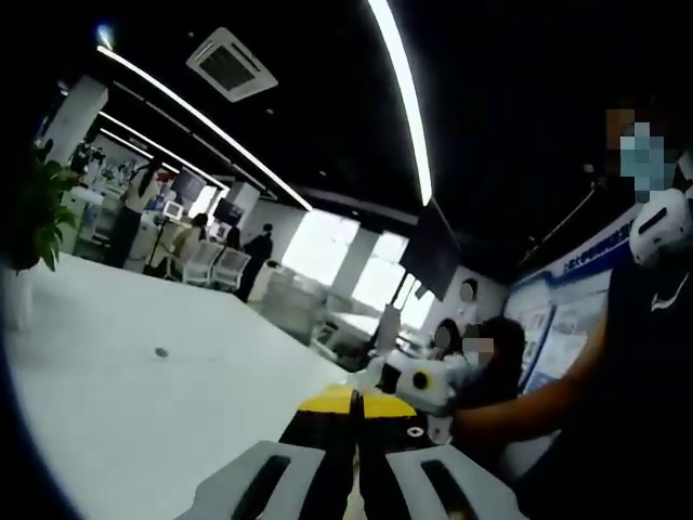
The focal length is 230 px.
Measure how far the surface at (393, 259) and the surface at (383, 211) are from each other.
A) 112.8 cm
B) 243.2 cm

A) 112.8 cm

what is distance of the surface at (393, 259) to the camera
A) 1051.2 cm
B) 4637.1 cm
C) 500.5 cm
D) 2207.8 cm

C) 500.5 cm

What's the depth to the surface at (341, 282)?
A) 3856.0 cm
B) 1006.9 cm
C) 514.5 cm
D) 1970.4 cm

C) 514.5 cm

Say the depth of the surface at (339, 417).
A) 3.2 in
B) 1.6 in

A) 3.2 in

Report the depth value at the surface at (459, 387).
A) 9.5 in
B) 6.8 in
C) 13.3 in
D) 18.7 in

A) 9.5 in

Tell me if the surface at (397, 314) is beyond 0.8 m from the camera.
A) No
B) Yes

B) Yes

